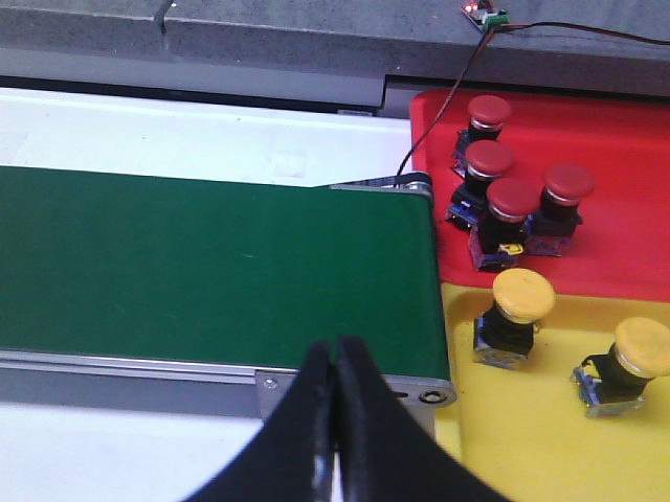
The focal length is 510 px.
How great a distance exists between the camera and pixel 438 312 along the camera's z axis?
320 millimetres

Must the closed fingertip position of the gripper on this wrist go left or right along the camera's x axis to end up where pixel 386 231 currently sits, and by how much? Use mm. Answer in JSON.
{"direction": "right", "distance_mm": 36}

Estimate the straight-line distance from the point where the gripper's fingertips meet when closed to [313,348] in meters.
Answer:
0.02

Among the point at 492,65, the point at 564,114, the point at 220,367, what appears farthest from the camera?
the point at 564,114

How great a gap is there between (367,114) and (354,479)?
0.53 m

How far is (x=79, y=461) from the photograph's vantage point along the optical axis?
318mm

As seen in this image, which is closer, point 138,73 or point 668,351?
point 668,351

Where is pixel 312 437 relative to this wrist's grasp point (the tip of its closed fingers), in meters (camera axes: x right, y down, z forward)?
(-0.006, -0.003, -0.042)

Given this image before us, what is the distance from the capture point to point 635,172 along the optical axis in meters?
0.52

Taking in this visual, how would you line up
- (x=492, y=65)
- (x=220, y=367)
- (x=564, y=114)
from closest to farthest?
1. (x=220, y=367)
2. (x=492, y=65)
3. (x=564, y=114)

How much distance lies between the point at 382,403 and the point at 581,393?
322 millimetres

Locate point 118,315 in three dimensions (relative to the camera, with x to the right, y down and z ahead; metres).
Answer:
(-0.126, 0.045, 0.307)

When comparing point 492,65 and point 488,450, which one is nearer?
point 488,450

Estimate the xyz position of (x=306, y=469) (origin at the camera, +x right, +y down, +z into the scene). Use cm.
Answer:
(-0.3, 3.0, 6.7)

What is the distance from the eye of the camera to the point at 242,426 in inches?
13.33

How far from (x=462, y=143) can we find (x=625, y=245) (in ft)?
0.55

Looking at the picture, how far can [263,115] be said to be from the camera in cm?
56.1

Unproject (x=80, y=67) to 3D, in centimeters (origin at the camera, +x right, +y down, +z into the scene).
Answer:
(-26.7, -18.2, 55.2)

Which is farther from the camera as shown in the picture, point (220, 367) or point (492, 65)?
point (492, 65)

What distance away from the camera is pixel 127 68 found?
0.55 metres

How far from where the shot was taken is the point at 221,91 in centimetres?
56.7

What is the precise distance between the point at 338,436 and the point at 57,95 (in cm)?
59.1

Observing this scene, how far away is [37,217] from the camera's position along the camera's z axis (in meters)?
0.36

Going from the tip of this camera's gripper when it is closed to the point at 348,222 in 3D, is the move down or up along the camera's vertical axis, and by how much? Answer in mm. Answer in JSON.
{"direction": "up", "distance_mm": 44}

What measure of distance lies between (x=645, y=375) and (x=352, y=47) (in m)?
0.37

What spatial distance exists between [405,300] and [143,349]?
0.16 meters

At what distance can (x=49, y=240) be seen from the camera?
34.4 centimetres
